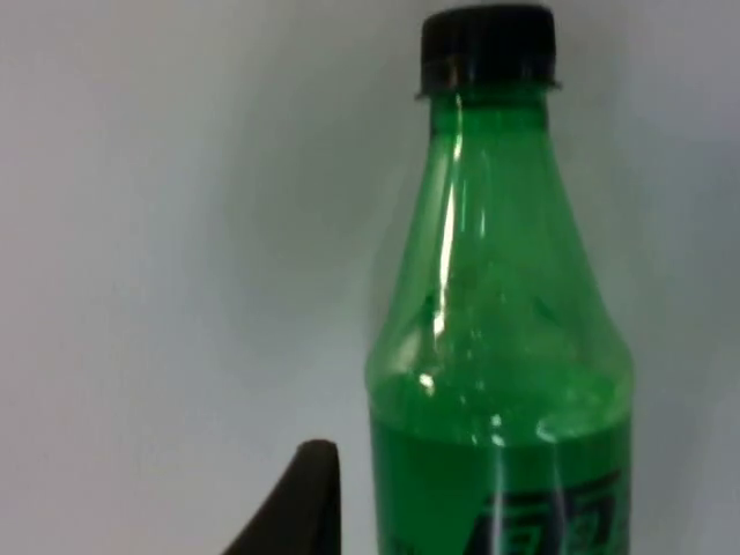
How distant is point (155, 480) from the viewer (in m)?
0.204

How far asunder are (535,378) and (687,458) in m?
0.080

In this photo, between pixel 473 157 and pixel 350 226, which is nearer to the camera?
pixel 473 157

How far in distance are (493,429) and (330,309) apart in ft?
0.222

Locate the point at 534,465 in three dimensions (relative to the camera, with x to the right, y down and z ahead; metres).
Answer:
(0.034, 0.034, 0.145)

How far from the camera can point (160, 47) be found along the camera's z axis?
186 mm

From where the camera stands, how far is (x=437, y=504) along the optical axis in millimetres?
148

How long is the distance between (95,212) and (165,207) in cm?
1.9

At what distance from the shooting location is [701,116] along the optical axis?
19.1 cm

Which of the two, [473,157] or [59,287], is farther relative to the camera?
[59,287]

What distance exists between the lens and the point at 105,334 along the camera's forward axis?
19.8 centimetres

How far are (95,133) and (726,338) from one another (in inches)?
7.18

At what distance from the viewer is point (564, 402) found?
6.06 inches

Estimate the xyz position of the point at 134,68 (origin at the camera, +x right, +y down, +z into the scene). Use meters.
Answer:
(-0.061, -0.060, 0.187)

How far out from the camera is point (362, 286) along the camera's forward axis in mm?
197

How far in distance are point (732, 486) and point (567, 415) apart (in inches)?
3.50

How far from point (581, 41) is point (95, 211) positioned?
13.7cm

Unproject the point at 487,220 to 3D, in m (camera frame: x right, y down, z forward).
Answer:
(0.028, -0.018, 0.167)

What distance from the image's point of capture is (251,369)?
0.200m

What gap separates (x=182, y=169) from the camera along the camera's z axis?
0.627ft
